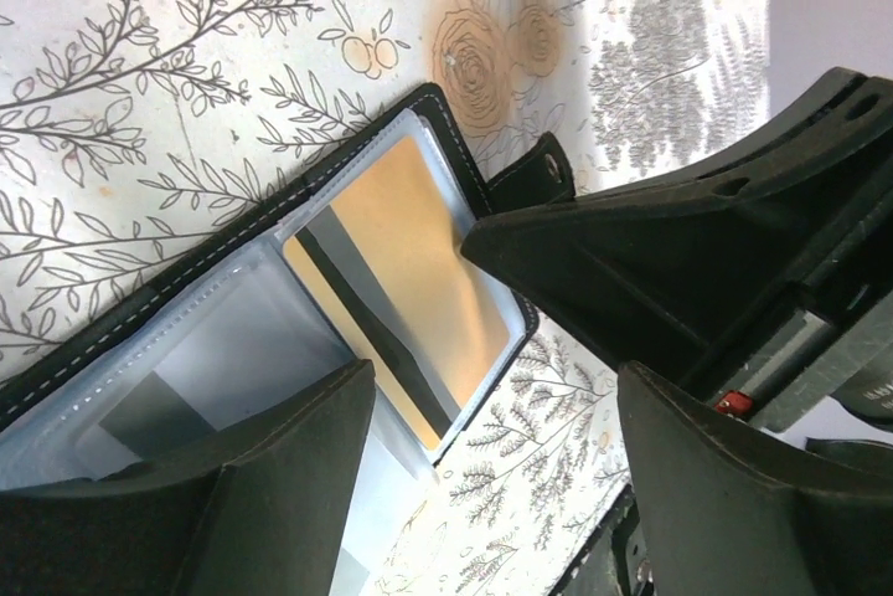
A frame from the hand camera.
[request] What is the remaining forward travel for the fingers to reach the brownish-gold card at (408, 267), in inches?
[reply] Around 1.1 in
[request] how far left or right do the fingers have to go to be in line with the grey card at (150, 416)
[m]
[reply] 0.069 m left
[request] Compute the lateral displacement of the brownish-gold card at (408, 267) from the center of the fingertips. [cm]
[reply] 2.6 cm left
